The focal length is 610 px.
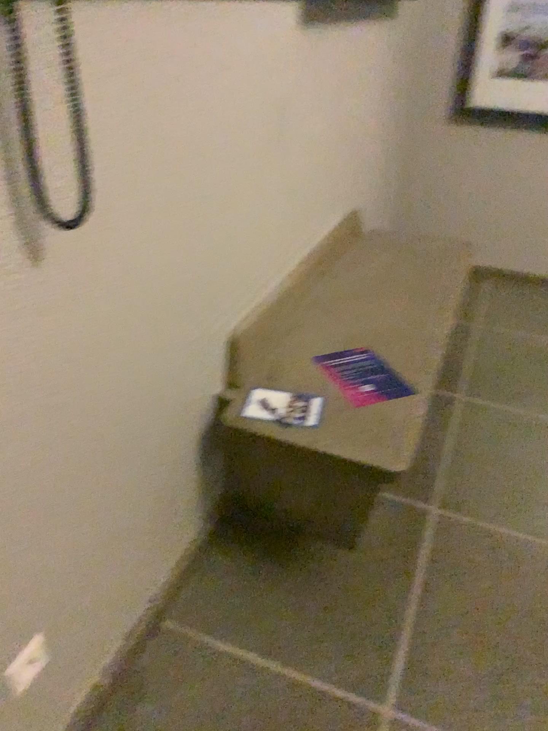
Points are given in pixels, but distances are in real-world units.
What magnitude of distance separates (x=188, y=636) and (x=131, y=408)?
653 millimetres

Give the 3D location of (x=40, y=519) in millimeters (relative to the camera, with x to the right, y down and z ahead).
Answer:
(-402, 280, 1048)

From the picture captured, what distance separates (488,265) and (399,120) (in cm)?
99

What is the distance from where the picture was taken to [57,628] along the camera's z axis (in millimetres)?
1173

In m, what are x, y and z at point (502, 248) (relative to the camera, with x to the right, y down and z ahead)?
(1.32, -0.63, 3.50)

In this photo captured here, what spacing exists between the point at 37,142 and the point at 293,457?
3.47 ft

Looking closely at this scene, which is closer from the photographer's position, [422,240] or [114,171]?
[114,171]

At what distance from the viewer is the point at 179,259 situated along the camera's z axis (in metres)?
1.31

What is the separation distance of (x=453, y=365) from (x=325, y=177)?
3.42 feet

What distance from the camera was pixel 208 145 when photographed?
132 centimetres

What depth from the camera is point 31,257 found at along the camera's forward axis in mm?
867

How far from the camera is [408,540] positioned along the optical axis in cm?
183

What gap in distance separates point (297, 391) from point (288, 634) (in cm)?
62

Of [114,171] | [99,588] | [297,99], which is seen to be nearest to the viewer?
[114,171]

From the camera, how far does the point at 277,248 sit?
188 cm

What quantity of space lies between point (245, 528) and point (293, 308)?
72cm

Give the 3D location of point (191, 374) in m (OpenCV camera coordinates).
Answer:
(-0.20, 0.04, 1.50)

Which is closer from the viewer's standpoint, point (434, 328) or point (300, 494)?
point (300, 494)

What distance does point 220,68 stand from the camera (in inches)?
50.7

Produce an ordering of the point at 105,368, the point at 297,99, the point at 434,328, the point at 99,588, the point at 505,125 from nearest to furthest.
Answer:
1. the point at 105,368
2. the point at 99,588
3. the point at 297,99
4. the point at 434,328
5. the point at 505,125

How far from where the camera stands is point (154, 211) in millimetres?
1174

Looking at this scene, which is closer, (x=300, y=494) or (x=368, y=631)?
(x=368, y=631)

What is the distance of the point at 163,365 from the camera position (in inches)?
53.0
